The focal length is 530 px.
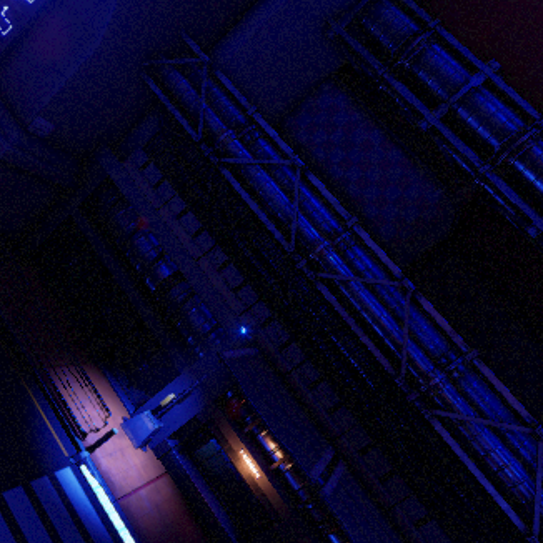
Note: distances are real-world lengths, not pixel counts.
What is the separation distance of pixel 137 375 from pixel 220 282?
500 cm

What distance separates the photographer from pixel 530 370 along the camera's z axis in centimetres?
2692

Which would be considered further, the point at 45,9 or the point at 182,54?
the point at 182,54

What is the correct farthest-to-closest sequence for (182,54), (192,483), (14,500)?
(182,54) > (192,483) > (14,500)

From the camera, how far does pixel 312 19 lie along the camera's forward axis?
21127 millimetres

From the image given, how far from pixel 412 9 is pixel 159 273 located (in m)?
13.0

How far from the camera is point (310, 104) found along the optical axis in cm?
2254

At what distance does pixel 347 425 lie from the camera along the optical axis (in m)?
17.6

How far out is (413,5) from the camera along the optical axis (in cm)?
2058

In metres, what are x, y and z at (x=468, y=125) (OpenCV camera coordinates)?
(6.57, -4.98, 20.37)

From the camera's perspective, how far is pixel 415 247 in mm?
23000

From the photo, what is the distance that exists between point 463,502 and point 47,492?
42.4 feet

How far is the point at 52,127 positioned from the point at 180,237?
5.98 metres

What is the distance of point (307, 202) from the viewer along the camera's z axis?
18.2 m

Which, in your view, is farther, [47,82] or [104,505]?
[47,82]

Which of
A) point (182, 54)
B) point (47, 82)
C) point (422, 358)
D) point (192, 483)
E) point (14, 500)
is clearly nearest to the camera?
point (14, 500)

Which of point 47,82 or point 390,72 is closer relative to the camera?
point 47,82

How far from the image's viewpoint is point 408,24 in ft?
68.6

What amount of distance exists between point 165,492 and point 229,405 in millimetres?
3774

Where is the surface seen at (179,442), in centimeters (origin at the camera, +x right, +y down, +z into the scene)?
(-354, 637, 1917)

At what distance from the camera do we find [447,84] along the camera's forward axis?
66.7ft

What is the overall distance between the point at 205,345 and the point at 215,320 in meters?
1.07

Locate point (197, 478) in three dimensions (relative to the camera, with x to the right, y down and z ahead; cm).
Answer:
(-279, 756, 1875)
